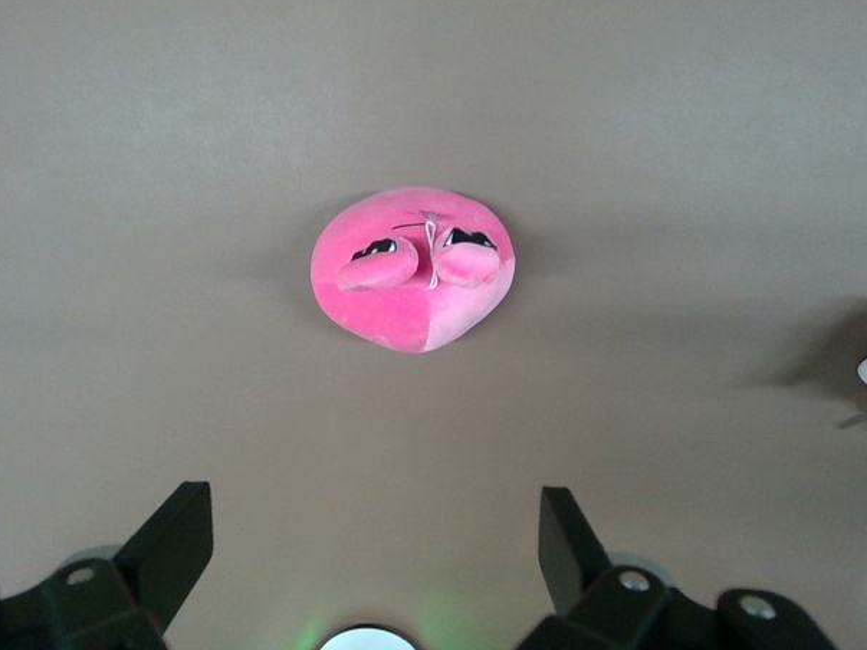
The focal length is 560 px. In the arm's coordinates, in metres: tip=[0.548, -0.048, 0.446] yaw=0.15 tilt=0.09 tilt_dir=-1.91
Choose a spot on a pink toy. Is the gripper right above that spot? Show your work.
Pink toy: at (414, 262)
Where the gripper would land: (415, 323)
Gap right in the image ≈ 0.002 m
Gap up in the image ≈ 0.055 m
Image right, in the arm's axes = (cos(yaw), sin(yaw)) = (cos(0.15), sin(0.15)) = (0.989, 0.149)
Image up, in the arm's axes = (-sin(yaw), cos(yaw)) = (-0.149, 0.989)
Move = gap right × image right + gap up × image up = 0.002 × (0.989, 0.149) + 0.055 × (-0.149, 0.989) = (-0.006, 0.055) m
New position = tip + move = (0.548, -0.048) + (-0.006, 0.055) = (0.542, 0.007) m
Distance to move = √((-0.006)² + 0.055²) = 0.055 m
Lined up (within 0.02 m)? 0.055 ≥ 0.02, so no
